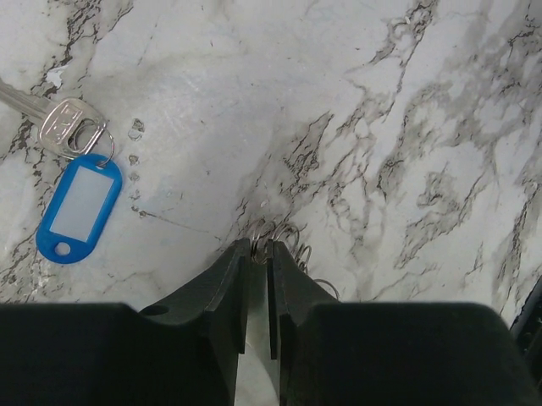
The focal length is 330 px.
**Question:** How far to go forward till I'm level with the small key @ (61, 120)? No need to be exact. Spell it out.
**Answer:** three centimetres

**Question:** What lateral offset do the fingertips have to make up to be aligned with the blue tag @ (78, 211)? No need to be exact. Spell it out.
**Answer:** left by eight centimetres

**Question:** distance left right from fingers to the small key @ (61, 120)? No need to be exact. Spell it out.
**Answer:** left by eight centimetres

